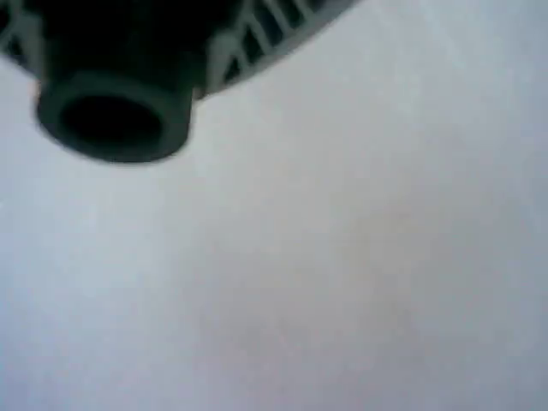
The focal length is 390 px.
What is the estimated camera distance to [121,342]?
27.1cm

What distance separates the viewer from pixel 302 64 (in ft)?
0.674

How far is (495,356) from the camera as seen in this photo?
215mm

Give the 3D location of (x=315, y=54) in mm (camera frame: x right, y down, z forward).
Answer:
(17, -79, 203)

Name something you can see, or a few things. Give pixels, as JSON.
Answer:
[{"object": "black sleeve", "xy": [111, 115]}]

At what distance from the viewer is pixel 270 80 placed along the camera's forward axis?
21.1cm

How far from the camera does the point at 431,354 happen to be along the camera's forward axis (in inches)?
8.76

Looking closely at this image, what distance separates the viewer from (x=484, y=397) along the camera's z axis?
0.726ft

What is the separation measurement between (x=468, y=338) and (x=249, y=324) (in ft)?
0.420

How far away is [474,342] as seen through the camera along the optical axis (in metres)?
0.216

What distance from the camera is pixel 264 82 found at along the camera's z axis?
212 mm

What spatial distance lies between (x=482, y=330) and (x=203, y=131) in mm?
193

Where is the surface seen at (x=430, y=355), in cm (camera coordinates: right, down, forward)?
(8.4, 8.6, 22.3)
